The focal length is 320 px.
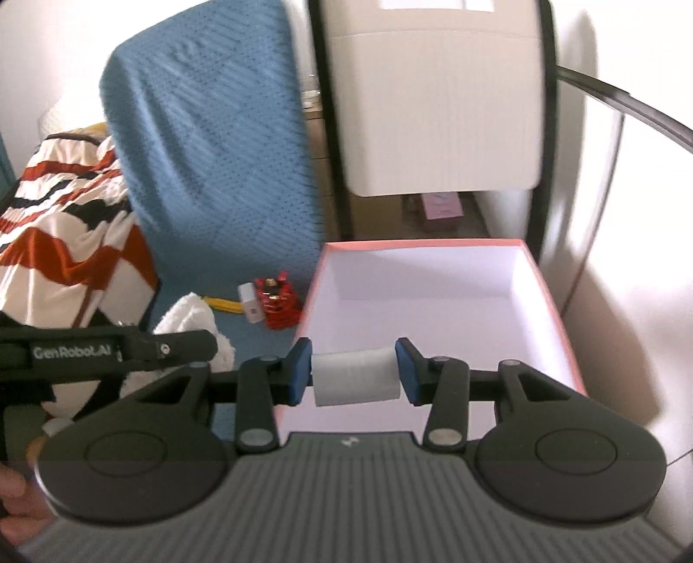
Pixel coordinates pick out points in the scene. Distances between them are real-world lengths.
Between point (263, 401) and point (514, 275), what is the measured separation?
47.1 centimetres

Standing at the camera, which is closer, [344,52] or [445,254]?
[344,52]

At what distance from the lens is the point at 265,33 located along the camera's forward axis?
1.060 feet

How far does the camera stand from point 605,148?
0.300 metres

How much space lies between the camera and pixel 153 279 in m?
0.572

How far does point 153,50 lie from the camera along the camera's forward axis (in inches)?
13.30

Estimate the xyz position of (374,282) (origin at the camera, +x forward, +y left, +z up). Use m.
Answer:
(0.502, -0.035, -0.021)

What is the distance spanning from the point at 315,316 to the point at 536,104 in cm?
41.7

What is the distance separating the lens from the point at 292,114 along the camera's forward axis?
38.7 centimetres

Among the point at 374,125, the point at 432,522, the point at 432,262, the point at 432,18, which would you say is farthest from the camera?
the point at 432,262

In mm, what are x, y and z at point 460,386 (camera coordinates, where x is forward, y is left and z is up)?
(76, -28, -31)

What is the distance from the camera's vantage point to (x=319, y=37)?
323mm

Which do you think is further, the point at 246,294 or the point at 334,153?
the point at 246,294

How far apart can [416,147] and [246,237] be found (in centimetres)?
30.4

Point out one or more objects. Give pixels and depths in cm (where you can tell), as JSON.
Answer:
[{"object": "blue cover", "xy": [208, 143], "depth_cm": 42.7}, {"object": "plush toy", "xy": [195, 320]}, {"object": "pink box", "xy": [555, 322], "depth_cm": 33.0}, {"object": "white foam block", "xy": [355, 375], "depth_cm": 11.3}]

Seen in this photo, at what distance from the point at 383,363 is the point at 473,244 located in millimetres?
375

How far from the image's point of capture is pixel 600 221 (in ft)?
1.141

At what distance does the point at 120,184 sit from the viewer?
63.8 cm
